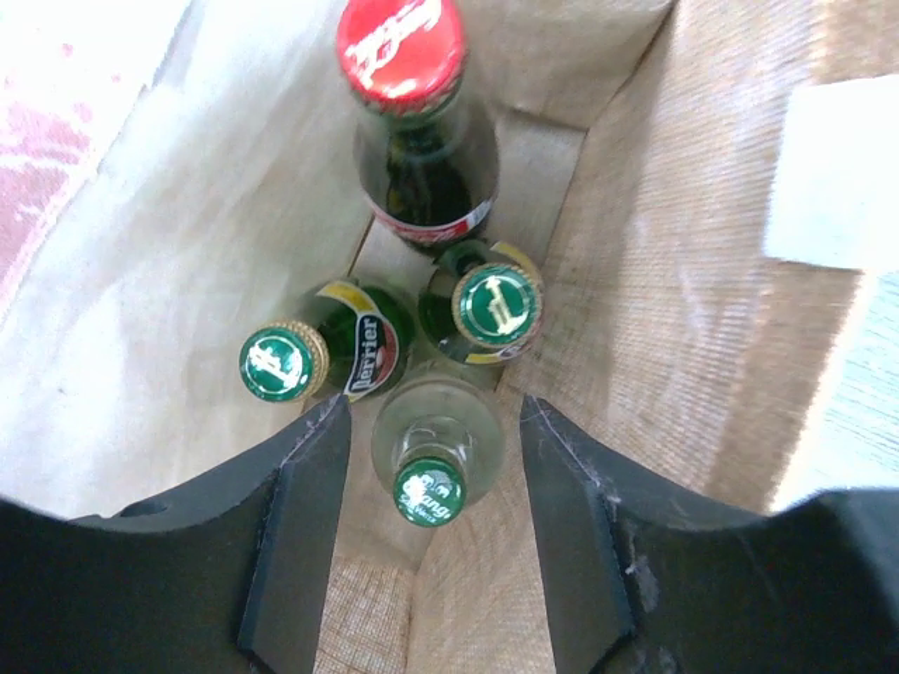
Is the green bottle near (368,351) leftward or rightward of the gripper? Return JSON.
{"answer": "left"}
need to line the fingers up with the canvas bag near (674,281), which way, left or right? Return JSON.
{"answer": "right"}
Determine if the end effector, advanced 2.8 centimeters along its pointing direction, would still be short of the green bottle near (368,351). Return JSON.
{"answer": true}
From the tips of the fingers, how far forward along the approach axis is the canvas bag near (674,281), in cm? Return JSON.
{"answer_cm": 4.6}
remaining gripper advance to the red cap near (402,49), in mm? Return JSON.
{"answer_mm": 35}
